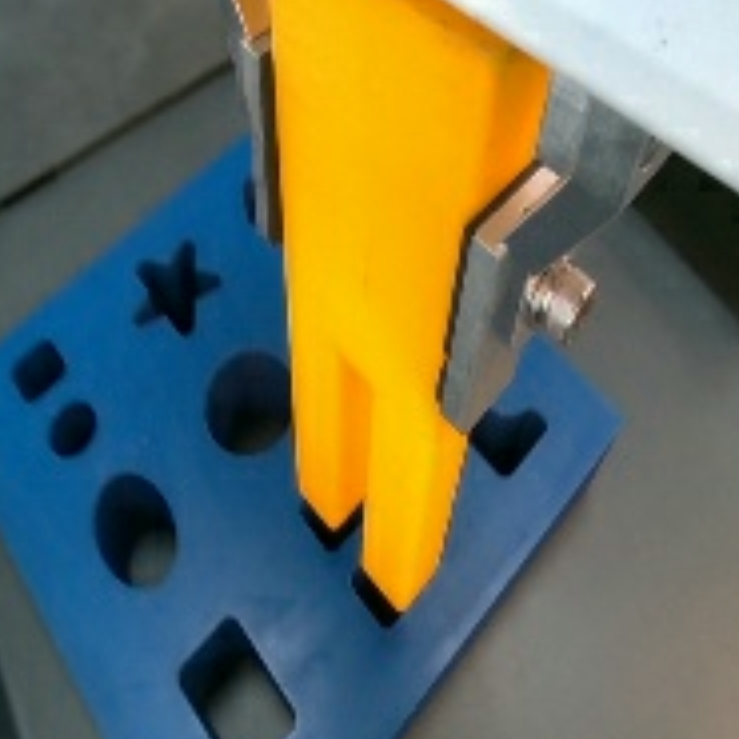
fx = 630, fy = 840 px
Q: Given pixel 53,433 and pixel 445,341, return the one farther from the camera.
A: Pixel 53,433.
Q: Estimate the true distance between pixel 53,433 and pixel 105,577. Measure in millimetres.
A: 64mm.
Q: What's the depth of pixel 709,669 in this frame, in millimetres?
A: 289mm.
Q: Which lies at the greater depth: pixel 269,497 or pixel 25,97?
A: Pixel 25,97.
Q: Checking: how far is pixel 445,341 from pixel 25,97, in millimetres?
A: 375mm.
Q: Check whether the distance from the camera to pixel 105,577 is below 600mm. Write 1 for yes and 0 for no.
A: 1
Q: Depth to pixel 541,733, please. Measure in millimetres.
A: 276mm.
